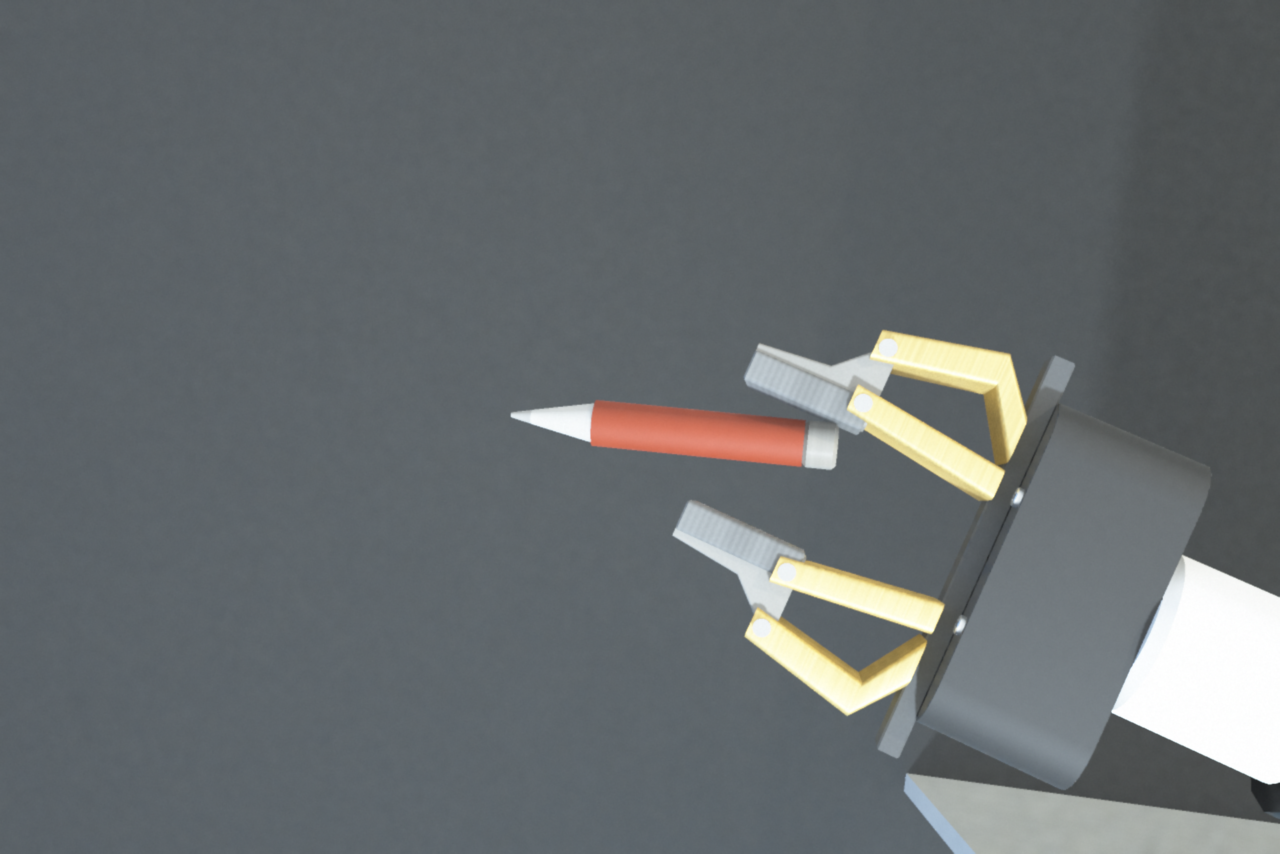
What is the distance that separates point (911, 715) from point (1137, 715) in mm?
53

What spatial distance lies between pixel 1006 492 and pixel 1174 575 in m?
0.043

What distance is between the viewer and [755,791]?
143.7 centimetres

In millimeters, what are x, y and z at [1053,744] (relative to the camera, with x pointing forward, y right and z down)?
(304, 98, 75)

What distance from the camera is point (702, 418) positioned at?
1.082 feet

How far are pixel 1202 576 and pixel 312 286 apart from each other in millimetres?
1264

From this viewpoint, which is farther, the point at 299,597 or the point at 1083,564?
the point at 299,597

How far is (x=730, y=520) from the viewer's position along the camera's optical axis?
0.321 m

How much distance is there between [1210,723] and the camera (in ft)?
0.980

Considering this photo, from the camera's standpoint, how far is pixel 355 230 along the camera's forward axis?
1.450 m

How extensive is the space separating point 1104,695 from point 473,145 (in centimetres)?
124.8

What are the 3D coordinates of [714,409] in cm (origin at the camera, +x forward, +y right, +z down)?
(144.7, 8.4, -2.0)

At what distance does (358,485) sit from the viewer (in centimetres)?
144.3

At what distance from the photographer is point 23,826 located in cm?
143.2

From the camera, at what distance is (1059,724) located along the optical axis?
0.303 metres

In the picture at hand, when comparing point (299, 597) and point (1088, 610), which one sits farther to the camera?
point (299, 597)

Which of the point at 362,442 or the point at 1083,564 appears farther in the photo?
the point at 362,442

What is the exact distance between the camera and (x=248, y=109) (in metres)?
1.453

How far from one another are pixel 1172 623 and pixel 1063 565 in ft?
0.089

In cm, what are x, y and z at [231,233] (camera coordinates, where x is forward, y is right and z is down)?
(144.9, -46.1, -21.8)

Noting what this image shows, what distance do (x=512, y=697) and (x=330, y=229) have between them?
0.565m
